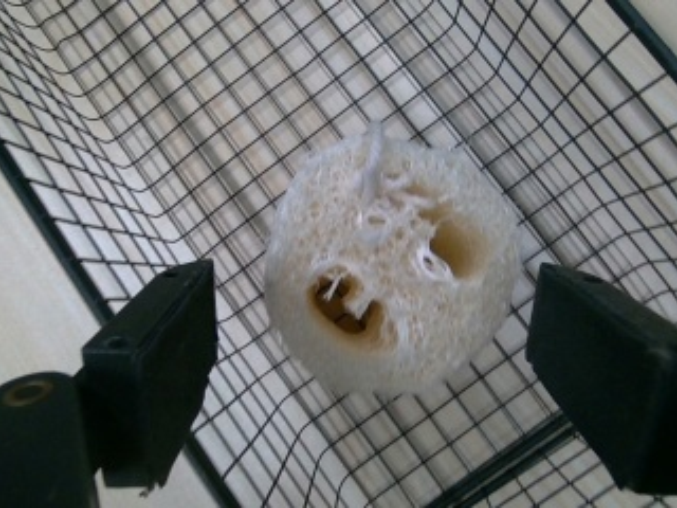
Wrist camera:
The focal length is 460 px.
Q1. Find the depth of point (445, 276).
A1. About 10.7 cm

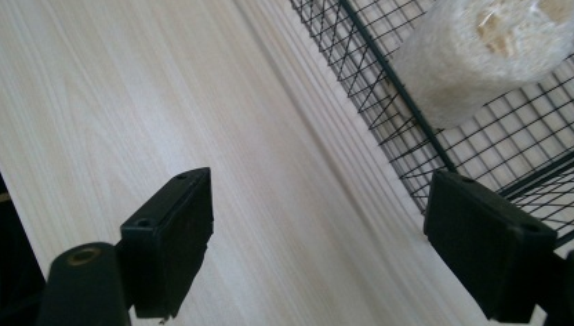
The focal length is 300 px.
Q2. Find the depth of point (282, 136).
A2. About 21.0 cm

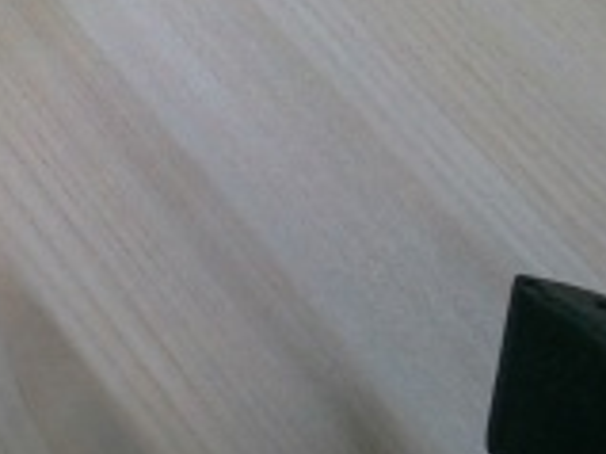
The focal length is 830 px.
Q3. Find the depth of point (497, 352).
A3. About 13.9 cm

